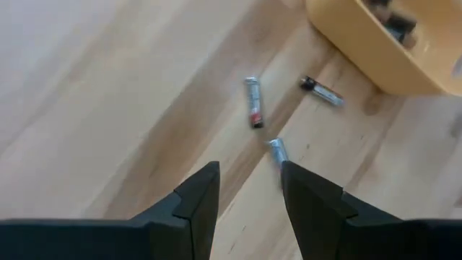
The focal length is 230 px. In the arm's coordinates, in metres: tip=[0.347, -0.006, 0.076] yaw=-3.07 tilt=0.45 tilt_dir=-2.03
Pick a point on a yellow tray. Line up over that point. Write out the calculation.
Yellow tray: at (417, 71)
Going straight down, the gripper lands at: (219, 158)
Error right in the picture ≈ 0.143 m
Error up in the picture ≈ 0.067 m
Picture right, in the arm's axes = (cos(yaw), sin(yaw)) = (cos(-3.07), sin(-3.07)) = (-0.997, -0.072)
Picture up, in the arm's axes = (-sin(yaw), cos(yaw)) = (0.072, -0.997)
Move = error right × picture right + error up × picture up = 0.143 × (-0.997, -0.072) + 0.067 × (0.072, -0.997) = (-0.138, -0.077) m
Target = tip + move = (0.347, -0.006) + (-0.138, -0.077) = (0.209, -0.083) m
Distance to move = √((-0.138)² + (-0.077)²) = 0.158 m
Lined up already (within 0.02 m)? 0.158 ≥ 0.02, so no
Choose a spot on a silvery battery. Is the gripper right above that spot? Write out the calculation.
Silvery battery: at (278, 149)
Going straight down, the gripper lands at: (219, 158)
Error right in the picture ≈ 0.053 m
Error up in the picture ≈ 0.007 m
Picture right, in the arm's axes = (cos(yaw), sin(yaw)) = (cos(-3.07), sin(-3.07)) = (-0.997, -0.072)
Picture up, in the arm's axes = (-sin(yaw), cos(yaw)) = (0.072, -0.997)
Move = error right × picture right + error up × picture up = 0.053 × (-0.997, -0.072) + 0.007 × (0.072, -0.997) = (-0.052, -0.011) m
Target = tip + move = (0.347, -0.006) + (-0.052, -0.011) = (0.295, -0.017) m
Distance to move = √((-0.052)² + (-0.011)²) = 0.053 m
Lined up (within 0.02 m)? 0.053 ≥ 0.02, so no
